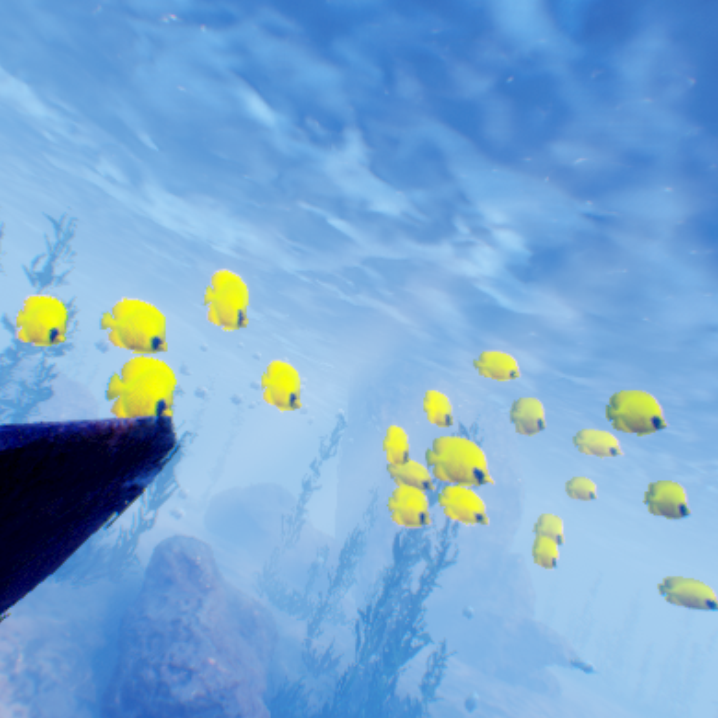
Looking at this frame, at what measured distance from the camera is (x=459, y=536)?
30.7 meters

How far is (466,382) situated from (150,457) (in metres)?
29.6

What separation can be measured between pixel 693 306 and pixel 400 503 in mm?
12523

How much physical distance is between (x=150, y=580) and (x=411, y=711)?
7788mm

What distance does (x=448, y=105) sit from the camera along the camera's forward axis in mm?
12790

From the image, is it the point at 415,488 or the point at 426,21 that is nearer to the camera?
the point at 415,488

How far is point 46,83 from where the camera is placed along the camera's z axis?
19674 mm

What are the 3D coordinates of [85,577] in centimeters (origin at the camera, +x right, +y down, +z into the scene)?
(-662, 530, 1381)

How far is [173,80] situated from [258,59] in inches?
141

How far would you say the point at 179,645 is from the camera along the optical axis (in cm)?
1138

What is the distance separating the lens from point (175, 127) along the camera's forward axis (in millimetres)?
18751

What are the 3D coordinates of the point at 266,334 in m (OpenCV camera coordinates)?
(-6.50, -1.59, 40.86)

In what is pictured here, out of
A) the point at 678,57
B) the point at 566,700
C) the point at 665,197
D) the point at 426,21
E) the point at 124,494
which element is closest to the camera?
the point at 124,494

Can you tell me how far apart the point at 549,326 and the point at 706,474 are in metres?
14.5

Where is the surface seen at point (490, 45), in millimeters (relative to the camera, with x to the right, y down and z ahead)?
(2333, -5567, 10930)

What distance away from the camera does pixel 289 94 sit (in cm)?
1474

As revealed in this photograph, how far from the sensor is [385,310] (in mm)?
26118

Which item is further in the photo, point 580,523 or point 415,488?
point 580,523

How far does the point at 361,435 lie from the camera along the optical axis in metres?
36.0

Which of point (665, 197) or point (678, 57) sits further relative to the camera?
point (665, 197)

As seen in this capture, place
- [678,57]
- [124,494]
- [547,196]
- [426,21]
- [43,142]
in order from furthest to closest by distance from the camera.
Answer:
[43,142] > [547,196] > [426,21] > [678,57] > [124,494]

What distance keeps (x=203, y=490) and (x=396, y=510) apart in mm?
37155

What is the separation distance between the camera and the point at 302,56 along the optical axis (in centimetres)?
1327
